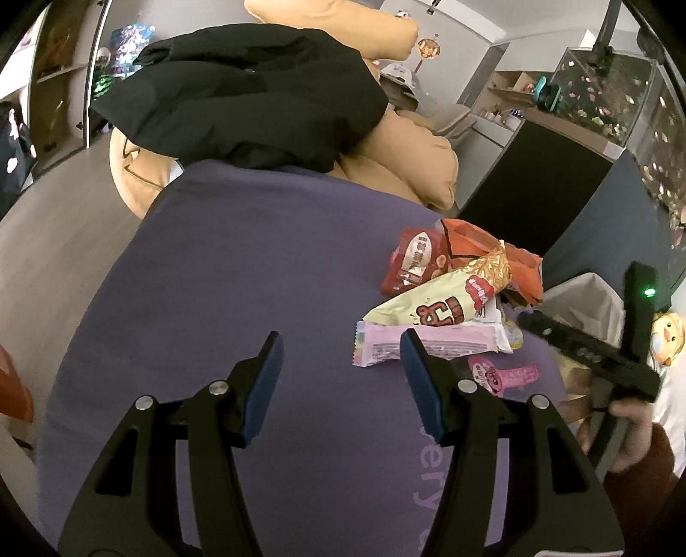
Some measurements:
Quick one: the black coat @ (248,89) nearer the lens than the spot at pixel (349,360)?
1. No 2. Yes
1

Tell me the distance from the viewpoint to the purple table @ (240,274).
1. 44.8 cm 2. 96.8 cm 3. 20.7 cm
3

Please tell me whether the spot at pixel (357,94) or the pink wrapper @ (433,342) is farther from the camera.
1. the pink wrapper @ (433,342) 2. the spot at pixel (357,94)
2

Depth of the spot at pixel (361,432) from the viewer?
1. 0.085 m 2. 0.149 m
2

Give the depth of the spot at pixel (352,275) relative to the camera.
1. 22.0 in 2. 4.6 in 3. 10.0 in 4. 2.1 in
3

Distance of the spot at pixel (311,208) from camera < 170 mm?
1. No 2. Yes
1

